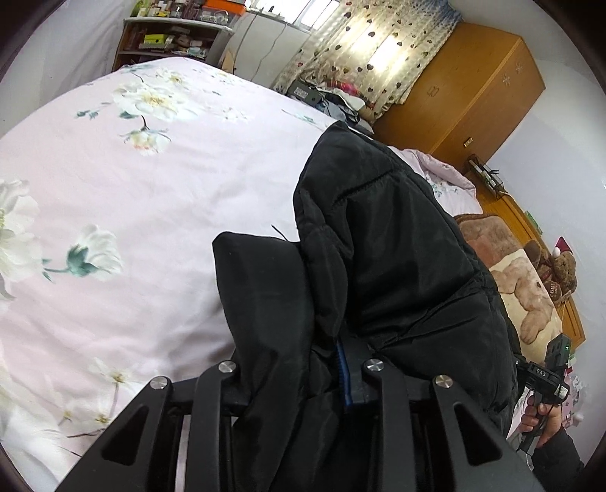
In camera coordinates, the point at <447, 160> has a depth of 120.7 centimeters.
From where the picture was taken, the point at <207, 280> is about 20.2 centimeters away.
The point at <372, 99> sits 147.4 centimeters from the camera.
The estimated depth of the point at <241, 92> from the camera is 57.7 centimeters.
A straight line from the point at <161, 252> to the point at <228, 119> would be 35.9 centimeters long.
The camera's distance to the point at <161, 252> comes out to 18.8 centimeters.
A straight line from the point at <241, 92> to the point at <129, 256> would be 66.4 centimeters long.
